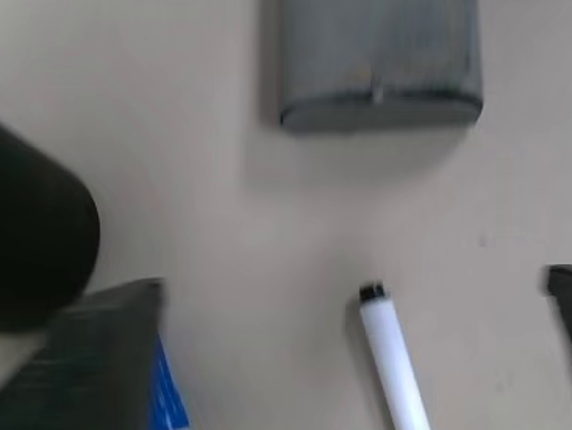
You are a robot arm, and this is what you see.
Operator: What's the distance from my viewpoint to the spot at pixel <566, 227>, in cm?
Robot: The spot at pixel <566, 227> sits 17.1 centimetres from the camera.
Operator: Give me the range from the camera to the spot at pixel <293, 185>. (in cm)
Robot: In camera coordinates, the spot at pixel <293, 185> has a depth of 19.2 centimetres.
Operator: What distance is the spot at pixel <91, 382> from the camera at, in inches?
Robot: Measured from the camera, the spot at pixel <91, 382> is 2.7 inches away.
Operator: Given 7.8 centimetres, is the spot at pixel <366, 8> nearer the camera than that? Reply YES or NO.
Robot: NO
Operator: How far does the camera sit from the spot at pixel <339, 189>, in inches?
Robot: The depth of the spot at pixel <339, 189> is 7.4 inches.
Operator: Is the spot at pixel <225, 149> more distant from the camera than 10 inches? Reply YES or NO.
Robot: NO
